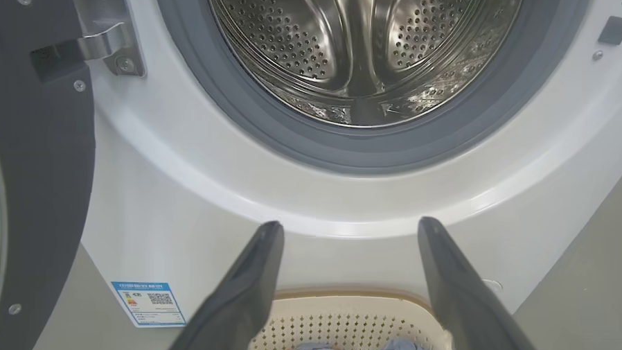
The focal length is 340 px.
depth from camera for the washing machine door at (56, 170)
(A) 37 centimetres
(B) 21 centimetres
(B) 21 centimetres
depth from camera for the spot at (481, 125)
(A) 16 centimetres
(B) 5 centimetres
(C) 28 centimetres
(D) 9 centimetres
(C) 28 centimetres
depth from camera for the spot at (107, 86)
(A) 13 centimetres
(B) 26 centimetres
(B) 26 centimetres
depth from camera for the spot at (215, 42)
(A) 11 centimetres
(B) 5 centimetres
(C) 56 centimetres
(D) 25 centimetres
(D) 25 centimetres
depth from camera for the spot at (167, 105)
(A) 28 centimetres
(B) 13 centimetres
(A) 28 centimetres
